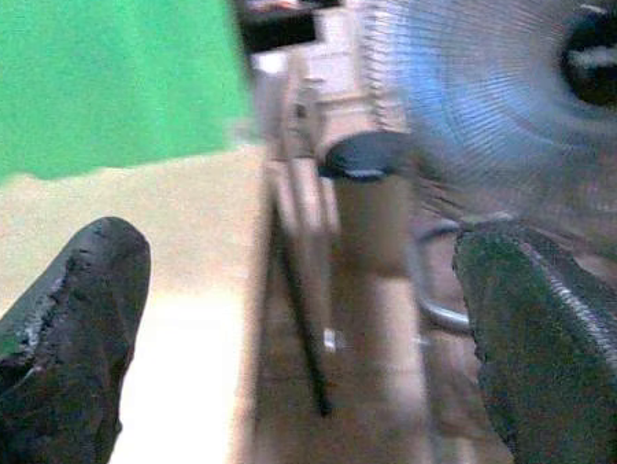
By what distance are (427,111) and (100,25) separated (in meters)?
0.324

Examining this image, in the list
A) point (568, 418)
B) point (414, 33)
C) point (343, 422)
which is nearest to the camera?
point (568, 418)

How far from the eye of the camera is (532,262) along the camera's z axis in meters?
0.081

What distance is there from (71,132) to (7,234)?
0.340ft

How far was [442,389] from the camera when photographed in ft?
1.793

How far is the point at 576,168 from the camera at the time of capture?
56.0 centimetres

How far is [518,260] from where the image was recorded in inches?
3.29

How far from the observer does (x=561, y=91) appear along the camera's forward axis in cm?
51.0

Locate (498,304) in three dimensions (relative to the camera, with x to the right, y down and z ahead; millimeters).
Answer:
(29, 11, 88)

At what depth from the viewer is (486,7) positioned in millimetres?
490

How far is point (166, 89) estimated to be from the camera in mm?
426

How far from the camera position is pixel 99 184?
17.21 inches

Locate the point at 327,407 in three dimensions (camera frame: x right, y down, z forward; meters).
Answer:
(0.031, 0.310, 1.009)

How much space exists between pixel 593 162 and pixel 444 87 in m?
0.158

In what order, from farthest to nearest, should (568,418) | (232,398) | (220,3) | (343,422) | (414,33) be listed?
(343,422) > (414,33) > (220,3) > (232,398) > (568,418)

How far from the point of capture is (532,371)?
79 mm

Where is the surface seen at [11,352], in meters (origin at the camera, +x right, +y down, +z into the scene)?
(-0.034, 0.014, 0.061)

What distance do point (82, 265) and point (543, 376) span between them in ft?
0.212

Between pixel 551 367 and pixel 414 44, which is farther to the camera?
pixel 414 44

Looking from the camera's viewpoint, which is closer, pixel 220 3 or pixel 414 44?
pixel 220 3

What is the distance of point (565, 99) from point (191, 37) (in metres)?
0.338
